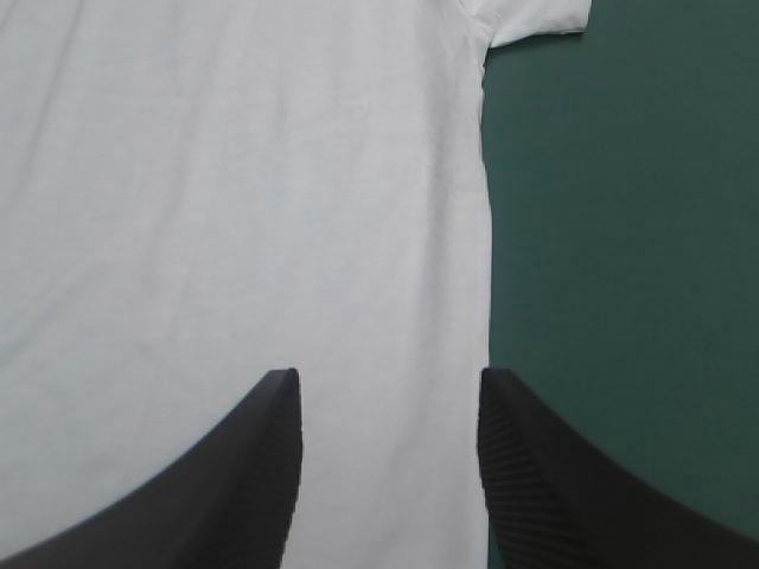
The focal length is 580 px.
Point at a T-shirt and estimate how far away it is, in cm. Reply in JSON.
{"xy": [243, 183], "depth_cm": 31.9}
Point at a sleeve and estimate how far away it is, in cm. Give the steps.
Position in the image: (512, 20)
Edges: (483, 23), (586, 23)
Span in pixels = 586 - 483 = 103 px
Actual span: about 6.1 cm
Depth = focal length * actual span / span in pixels = 580 * 6.1 / 103 = 34.3 cm
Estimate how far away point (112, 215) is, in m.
0.316
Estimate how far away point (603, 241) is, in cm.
28.9
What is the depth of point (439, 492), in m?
0.244
